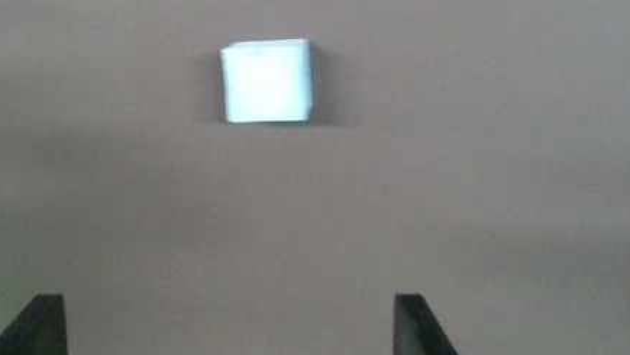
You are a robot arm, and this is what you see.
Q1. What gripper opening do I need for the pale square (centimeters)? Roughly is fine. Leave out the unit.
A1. 7

